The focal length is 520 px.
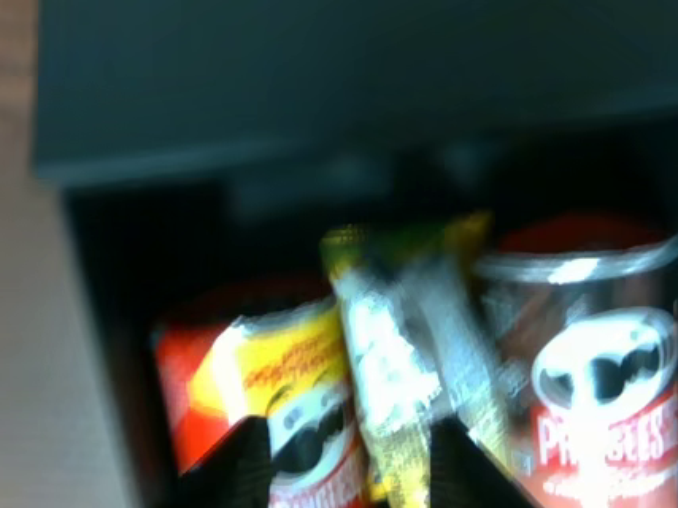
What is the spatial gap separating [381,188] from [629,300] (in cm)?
10.1

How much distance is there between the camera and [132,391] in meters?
0.162

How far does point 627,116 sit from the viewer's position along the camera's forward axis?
13.3 centimetres

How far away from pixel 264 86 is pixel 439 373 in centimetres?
10.1

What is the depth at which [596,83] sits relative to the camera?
0.432 feet

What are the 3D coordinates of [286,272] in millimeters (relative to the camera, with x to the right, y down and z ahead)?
(-22, 8, 218)

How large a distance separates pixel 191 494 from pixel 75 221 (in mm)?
104

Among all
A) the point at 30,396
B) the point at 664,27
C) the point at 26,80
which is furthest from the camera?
the point at 30,396

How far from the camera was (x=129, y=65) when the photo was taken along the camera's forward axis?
0.474 feet

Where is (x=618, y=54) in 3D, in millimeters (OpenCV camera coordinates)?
(72, -51, 132)

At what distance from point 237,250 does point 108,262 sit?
2.51 inches

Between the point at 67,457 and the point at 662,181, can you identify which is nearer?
the point at 662,181

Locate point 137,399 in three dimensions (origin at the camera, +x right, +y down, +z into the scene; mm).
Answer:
(-64, 46, 164)

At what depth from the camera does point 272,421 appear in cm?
16.0

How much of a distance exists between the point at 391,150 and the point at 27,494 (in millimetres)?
236

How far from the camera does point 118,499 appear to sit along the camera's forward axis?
0.241 m

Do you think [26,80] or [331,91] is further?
[26,80]

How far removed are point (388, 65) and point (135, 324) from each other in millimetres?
113

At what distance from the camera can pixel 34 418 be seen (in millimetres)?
233

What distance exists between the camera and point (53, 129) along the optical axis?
0.140m

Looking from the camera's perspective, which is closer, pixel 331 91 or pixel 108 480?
pixel 331 91

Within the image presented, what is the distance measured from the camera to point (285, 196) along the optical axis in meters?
0.214

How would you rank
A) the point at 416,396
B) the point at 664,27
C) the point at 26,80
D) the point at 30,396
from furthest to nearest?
the point at 30,396 > the point at 26,80 > the point at 416,396 > the point at 664,27
